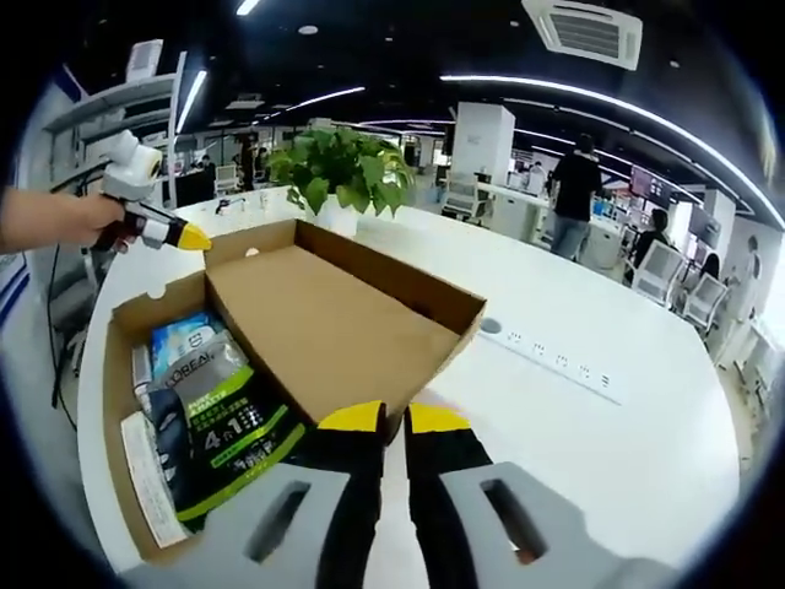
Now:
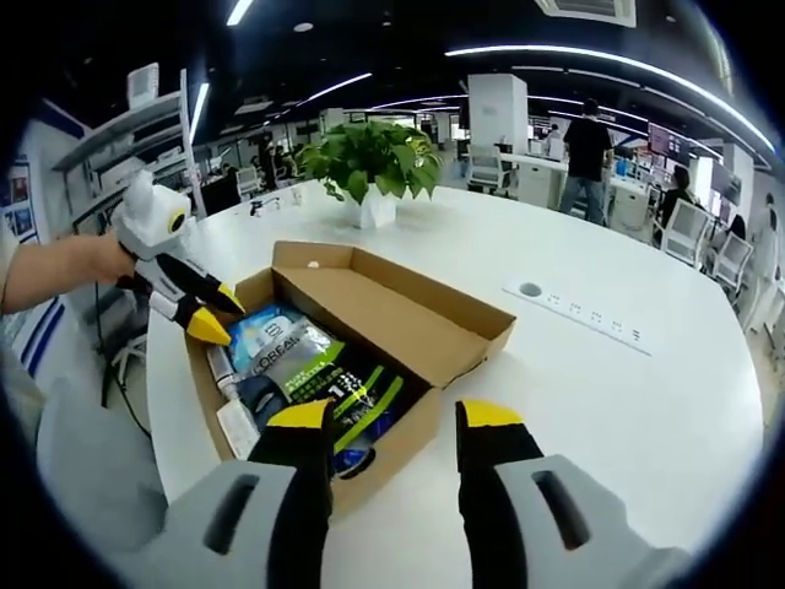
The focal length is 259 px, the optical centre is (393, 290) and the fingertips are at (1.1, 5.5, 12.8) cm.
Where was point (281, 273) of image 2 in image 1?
[210, 277]
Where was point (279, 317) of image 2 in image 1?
[205, 326]
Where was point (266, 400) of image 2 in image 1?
[169, 420]
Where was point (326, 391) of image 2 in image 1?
[225, 423]
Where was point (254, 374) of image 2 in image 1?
[165, 387]
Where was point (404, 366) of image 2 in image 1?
[306, 411]
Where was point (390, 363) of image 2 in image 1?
[293, 406]
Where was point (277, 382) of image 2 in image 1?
[183, 401]
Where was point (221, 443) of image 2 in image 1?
[116, 456]
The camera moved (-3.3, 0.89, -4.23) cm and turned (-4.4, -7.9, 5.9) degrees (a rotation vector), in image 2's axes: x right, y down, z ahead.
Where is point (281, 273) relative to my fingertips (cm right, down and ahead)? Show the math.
Same point in image 1: (210, 277)
Lens distortion: too large to triangulate
Depth by eye ~ 32.6 cm
Right of the camera ~ -15.1 cm
Down from the camera ~ -2.3 cm
From the fingertips = (right, down, depth) - fingertips = (-15.1, -2.3, 32.6) - (1.1, 5.5, 12.8) = (-16.2, -7.8, 19.8) cm
Would closing now pinch that exact spot? no
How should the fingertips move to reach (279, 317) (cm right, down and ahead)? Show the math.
Same point in image 1: (205, 326)
Lens distortion: too large to triangulate
Depth by eye ~ 33.4 cm
Right of the camera ~ -15.9 cm
Down from the camera ~ 3.7 cm
From the fingertips = (right, down, depth) - fingertips = (-15.9, 3.7, 33.4) - (1.1, 5.5, 12.8) = (-17.0, -1.8, 20.6) cm
Would closing now pinch that exact spot? no
